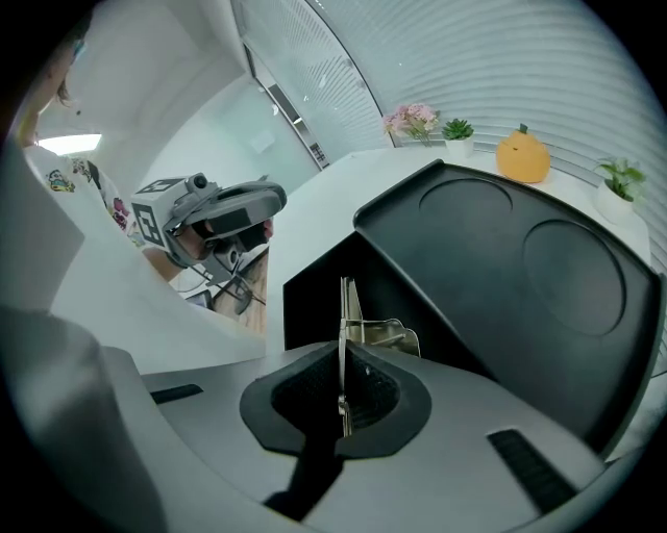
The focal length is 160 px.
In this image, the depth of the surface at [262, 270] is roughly 233 centimetres.
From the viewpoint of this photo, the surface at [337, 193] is 46 centimetres away.
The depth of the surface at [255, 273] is 239 centimetres.
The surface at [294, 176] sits 210 centimetres from the camera.
